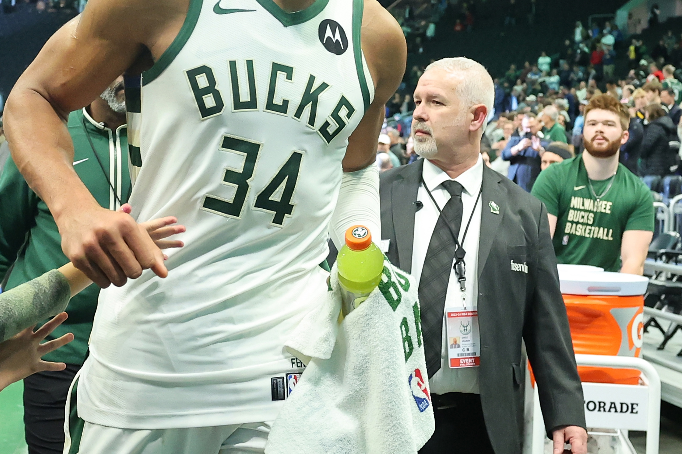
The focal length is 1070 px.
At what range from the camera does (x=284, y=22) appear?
7.47 feet

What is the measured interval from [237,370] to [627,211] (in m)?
3.71

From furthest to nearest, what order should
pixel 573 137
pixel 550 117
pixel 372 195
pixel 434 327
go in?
1. pixel 573 137
2. pixel 550 117
3. pixel 434 327
4. pixel 372 195

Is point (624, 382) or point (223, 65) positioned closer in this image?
point (223, 65)

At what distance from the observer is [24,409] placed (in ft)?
12.6

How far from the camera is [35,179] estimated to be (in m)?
2.04

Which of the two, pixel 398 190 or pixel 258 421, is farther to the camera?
pixel 398 190

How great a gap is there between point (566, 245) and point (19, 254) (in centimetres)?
318

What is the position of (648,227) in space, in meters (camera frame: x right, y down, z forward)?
(1.50, 0.00, 5.45)

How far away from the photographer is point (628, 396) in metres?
4.32

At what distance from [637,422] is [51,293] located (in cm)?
294

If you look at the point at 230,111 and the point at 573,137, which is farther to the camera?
the point at 573,137

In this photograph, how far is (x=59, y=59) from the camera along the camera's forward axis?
7.29 ft

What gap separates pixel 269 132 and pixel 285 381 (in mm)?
510

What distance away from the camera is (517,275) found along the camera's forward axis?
329 centimetres

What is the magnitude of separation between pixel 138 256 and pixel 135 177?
2.09 ft

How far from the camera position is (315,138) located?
227cm

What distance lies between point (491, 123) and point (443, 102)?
15.4 metres

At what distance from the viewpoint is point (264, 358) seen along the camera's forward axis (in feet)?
7.12

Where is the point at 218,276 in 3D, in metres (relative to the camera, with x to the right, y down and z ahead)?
(-0.25, 0.10, 2.17)

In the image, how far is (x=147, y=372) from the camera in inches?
83.9

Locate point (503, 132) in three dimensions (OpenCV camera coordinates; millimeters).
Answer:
(2227, -1323, 15077)

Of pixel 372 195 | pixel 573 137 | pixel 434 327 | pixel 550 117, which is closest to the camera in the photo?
pixel 372 195
